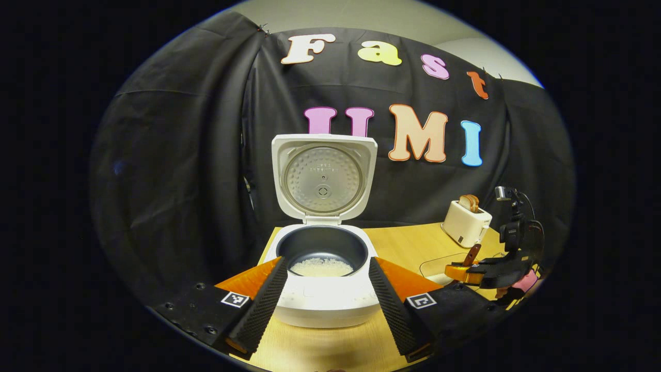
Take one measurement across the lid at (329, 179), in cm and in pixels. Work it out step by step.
Real size ≈ 22.7 cm
Opposite edges: (274, 179), (372, 179)
Size in the image = 372 - 274 = 98 px
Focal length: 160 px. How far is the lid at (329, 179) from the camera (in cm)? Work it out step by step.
Depth = focal length · real size / size in the image = 160 · 22.7 / 98 = 37.1 cm
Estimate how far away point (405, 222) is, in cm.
80.8
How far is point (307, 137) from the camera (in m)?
0.316
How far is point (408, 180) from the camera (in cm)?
72.8
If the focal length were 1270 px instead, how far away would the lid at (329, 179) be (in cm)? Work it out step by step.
Depth = focal length · real size / size in the image = 1270 · 22.7 / 98 = 294.2 cm
